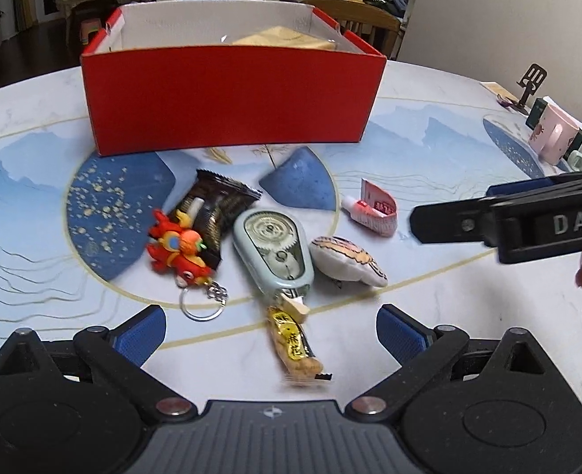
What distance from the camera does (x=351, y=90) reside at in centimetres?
30.0

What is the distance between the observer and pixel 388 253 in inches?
10.46

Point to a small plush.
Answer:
[346,261]

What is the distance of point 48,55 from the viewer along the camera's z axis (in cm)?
202.3

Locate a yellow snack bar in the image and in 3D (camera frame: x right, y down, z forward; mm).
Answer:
(295, 346), at (3, 63, 184)

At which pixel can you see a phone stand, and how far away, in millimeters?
[530, 83], 602 millimeters

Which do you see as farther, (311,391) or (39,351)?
(311,391)

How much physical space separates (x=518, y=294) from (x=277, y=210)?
0.797 feet

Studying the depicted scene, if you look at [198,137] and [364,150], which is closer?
[198,137]

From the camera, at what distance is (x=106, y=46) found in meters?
0.257

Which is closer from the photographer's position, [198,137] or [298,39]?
[198,137]

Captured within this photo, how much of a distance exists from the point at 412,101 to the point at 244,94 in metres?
0.333

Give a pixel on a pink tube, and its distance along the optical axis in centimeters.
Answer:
[366,209], 26.3 centimeters

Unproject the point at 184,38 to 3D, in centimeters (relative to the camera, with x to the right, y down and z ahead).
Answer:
(-14.4, -27.4, 38.2)

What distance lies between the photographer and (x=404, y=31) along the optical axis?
1057mm

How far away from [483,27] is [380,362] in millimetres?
1049

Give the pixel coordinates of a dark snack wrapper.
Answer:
(213,208)

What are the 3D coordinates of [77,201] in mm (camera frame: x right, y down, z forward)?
(-182, -30, 242)

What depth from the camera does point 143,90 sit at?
0.789 feet

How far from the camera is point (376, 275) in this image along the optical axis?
0.700ft

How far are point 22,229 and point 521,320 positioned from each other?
0.444 meters

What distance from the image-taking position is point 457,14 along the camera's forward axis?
80.6 centimetres

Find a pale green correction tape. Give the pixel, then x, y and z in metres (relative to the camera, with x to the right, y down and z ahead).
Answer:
[275, 248], at (-0.010, 0.008, 0.223)
